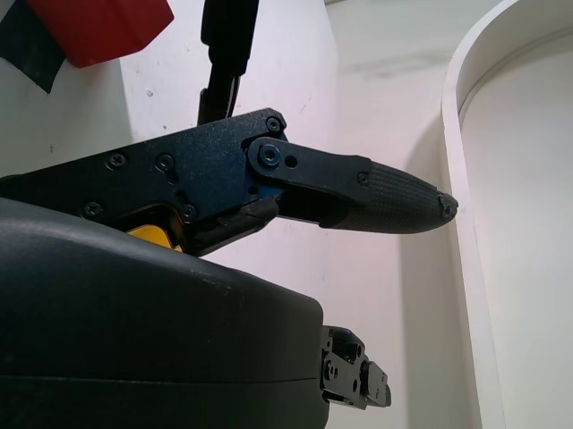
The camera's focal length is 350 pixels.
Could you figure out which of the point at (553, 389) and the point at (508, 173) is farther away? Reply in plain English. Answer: the point at (508, 173)
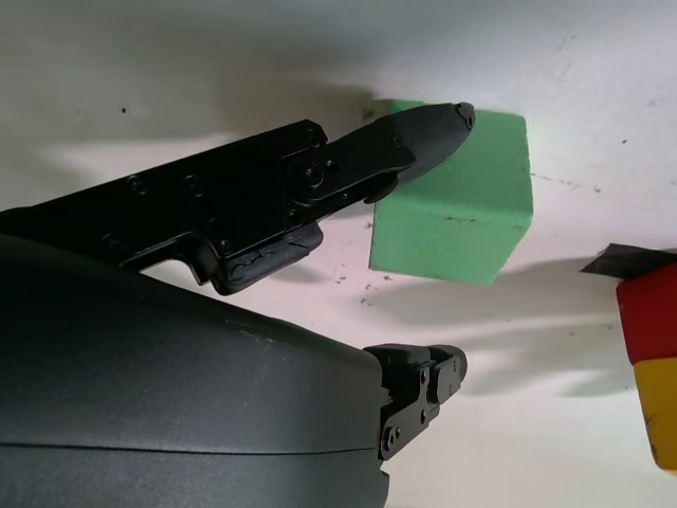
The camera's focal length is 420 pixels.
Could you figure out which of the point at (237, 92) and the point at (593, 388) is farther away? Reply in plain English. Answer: the point at (593, 388)
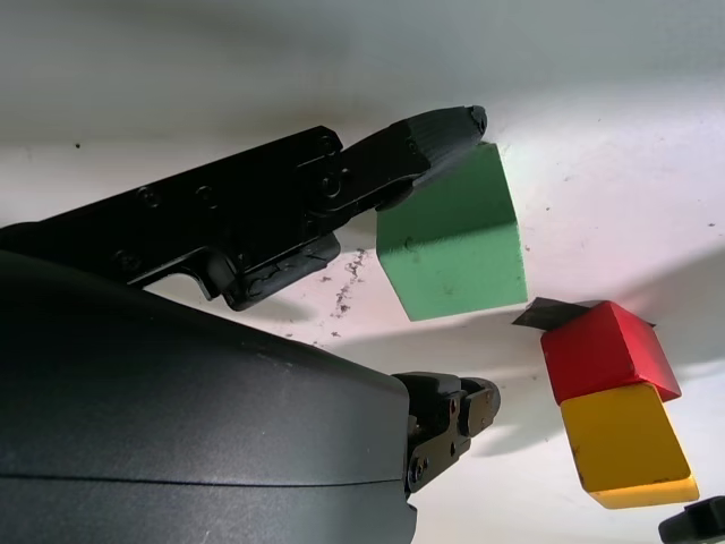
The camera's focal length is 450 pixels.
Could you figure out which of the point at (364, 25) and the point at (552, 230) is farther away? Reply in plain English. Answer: the point at (552, 230)
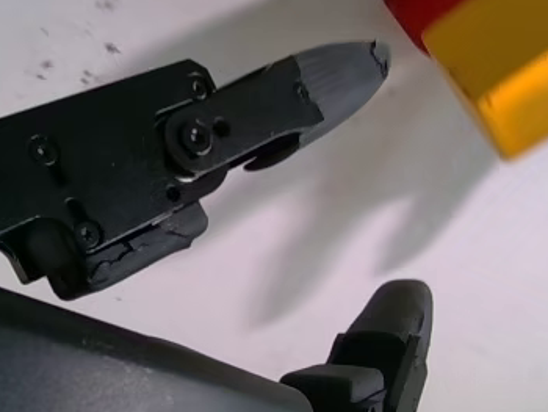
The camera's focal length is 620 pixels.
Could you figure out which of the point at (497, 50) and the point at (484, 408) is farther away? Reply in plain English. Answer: the point at (484, 408)
